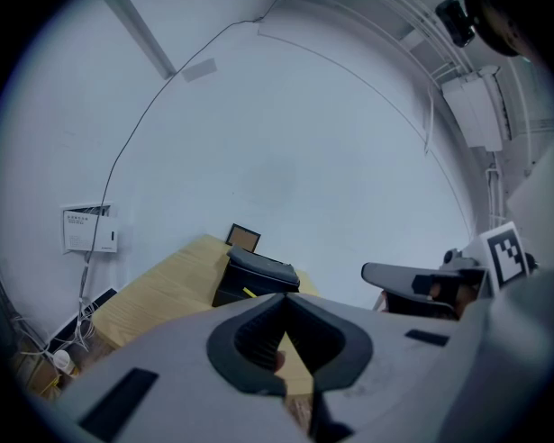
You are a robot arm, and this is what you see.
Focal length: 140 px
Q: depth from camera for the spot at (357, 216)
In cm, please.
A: about 74.1 centimetres
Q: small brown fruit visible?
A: nope
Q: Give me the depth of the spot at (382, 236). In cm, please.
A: about 78.9 centimetres
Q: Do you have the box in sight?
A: yep
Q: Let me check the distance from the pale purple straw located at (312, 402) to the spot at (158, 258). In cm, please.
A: I don't see any pale purple straw in this image.
